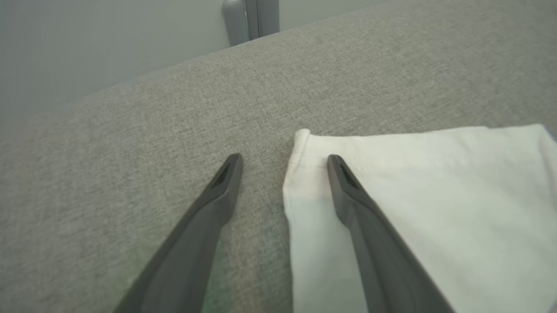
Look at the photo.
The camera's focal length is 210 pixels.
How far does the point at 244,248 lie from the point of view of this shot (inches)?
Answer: approximately 3.2 inches
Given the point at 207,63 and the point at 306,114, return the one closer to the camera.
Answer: the point at 306,114
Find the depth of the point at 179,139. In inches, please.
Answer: approximately 4.1 inches
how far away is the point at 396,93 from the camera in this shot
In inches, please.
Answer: approximately 4.5 inches
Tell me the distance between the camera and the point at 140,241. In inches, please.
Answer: approximately 3.2 inches
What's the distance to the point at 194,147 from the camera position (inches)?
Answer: approximately 3.9 inches
